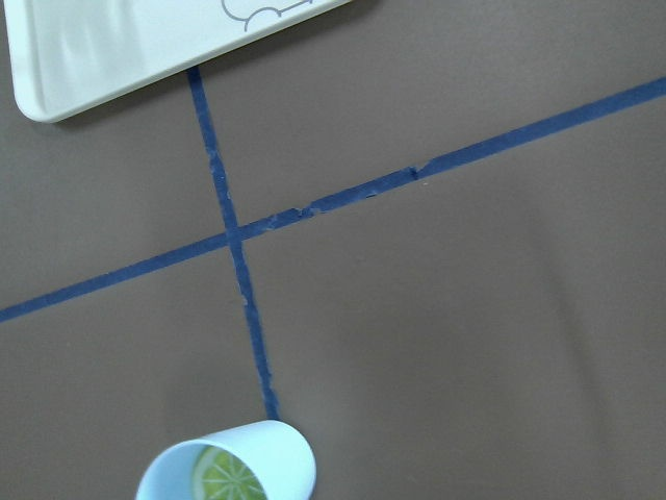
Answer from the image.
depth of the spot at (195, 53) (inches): 13.7
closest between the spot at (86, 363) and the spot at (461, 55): spot at (461, 55)
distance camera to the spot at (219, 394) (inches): 12.7
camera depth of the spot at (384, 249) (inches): 11.8
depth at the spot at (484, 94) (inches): 11.5
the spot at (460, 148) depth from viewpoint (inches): 11.5
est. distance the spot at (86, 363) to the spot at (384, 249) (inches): 9.3
